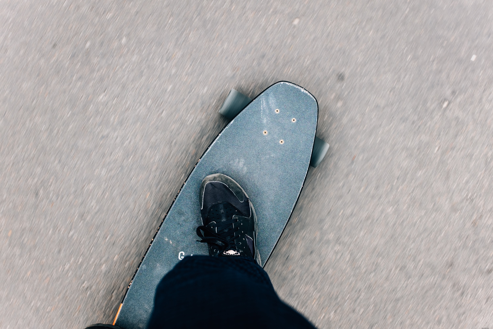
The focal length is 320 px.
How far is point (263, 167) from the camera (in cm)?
67.1
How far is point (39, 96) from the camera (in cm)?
71.0
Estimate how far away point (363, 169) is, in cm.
70.8
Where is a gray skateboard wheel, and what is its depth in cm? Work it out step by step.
Location: (234, 104)
Opposite edges: (223, 115), (244, 95)
Span in the image = sqrt((244 - 223)**2 + (115 - 95)**2) = 29 px
True span ~ 6.3 cm
Depth = focal length * true span / span in the image = 320 * 6.3 / 29 = 69.5 cm
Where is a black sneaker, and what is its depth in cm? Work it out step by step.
Location: (227, 219)
Opposite edges: (212, 174), (239, 255)
Span in the image = sqrt((239 - 212)**2 + (255 - 174)**2) = 85 px
True span ~ 17.7 cm
Depth = focal length * true span / span in the image = 320 * 17.7 / 85 = 66.6 cm
